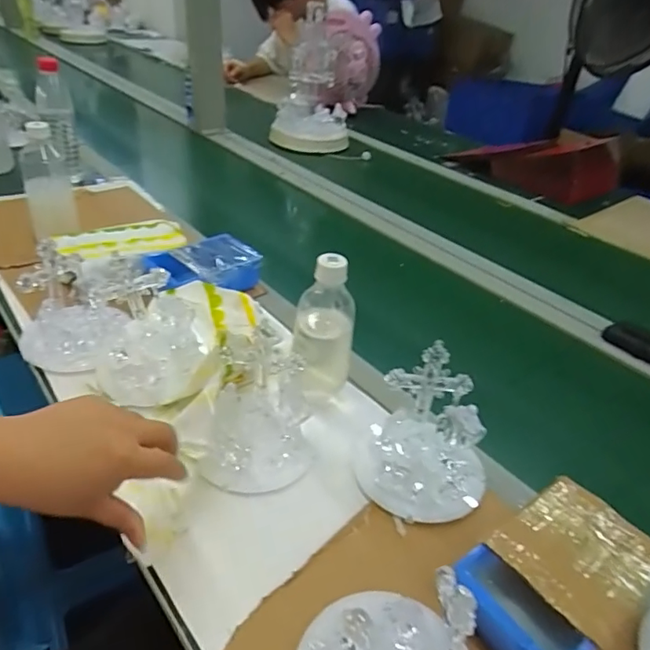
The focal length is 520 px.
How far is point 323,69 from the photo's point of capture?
136.9 cm

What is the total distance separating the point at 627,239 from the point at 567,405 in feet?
1.87

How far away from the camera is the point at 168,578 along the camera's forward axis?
42.1 centimetres

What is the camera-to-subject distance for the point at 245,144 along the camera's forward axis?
4.692 feet

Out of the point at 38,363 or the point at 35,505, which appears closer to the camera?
the point at 35,505

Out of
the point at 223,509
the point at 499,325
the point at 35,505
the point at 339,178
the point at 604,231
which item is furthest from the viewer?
the point at 339,178

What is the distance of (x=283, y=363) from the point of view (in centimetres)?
52.8

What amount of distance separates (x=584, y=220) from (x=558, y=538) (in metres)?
0.94

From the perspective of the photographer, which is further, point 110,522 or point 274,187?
point 274,187

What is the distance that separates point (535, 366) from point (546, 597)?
0.50 metres

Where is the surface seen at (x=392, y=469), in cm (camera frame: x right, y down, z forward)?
(6.5, 13.9, 50.3)

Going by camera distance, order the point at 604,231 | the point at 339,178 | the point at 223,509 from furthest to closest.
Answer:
the point at 339,178
the point at 604,231
the point at 223,509

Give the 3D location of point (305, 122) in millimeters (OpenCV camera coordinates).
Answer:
(-52, -543, 1407)

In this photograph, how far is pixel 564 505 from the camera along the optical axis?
44.6 centimetres

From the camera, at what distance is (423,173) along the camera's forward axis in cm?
130.7

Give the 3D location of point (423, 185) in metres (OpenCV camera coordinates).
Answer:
(0.244, -0.345, 1.298)

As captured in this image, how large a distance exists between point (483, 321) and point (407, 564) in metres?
0.52

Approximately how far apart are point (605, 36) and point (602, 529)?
155.5 centimetres

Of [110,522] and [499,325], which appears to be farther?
[499,325]

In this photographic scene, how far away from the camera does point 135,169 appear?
4.989 ft

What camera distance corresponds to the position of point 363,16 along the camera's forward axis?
5.401 feet

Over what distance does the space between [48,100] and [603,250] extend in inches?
46.19
